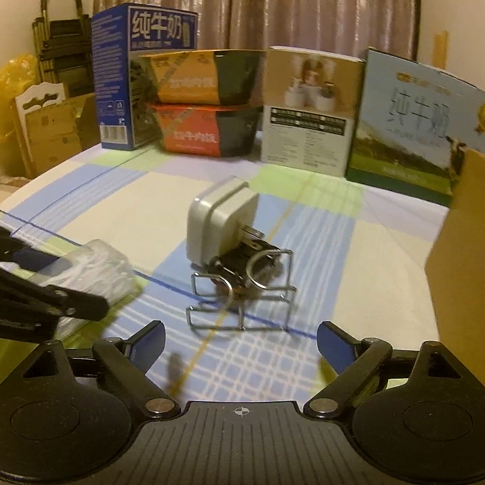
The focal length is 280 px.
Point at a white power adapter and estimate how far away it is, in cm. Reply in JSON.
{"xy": [220, 211], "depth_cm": 19.2}
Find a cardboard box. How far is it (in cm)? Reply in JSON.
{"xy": [311, 90], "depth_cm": 32.3}
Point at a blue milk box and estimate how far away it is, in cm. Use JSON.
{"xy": [127, 31], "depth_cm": 31.4}
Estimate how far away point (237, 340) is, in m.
0.18
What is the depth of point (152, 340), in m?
0.11
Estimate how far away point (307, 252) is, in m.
0.25
